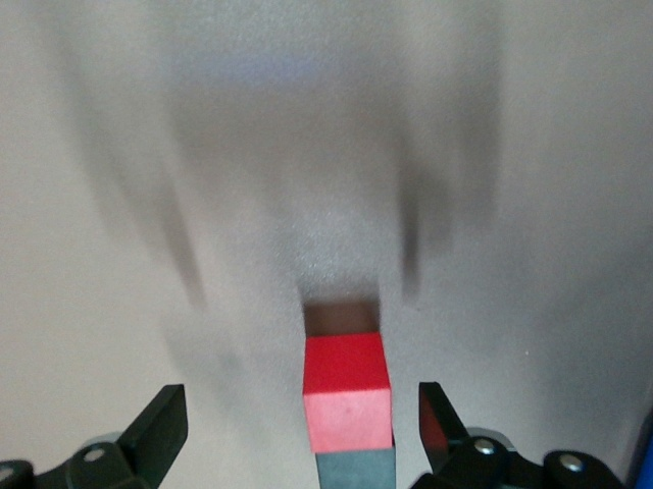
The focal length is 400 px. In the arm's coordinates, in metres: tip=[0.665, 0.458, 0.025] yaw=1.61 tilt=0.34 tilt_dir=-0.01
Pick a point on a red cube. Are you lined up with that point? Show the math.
Red cube: pixel (347, 391)
Going straight down, the gripper lands at: (302, 389)
Offset right in the image ≈ 0.018 m
Offset up in the image ≈ 0.007 m
Image right, in the arm's axes = (cos(yaw), sin(yaw)) = (cos(1.61), sin(1.61)) = (-0.039, 0.999)
Image up, in the arm's axes = (-sin(yaw), cos(yaw)) = (-0.999, -0.039)
Move = offset right * image right + offset up * image up = 0.018 * (-0.039, 0.999) + 0.007 * (-0.999, -0.039) = (-0.008, 0.018) m
New position = tip + move = (0.665, 0.458) + (-0.008, 0.018) = (0.657, 0.476) m
Distance to move = sqrt((-0.008)^2 + 0.018^2) = 0.01970 m
Lined up (within 0.02 m)? 0.01970 < 0.02, so yes
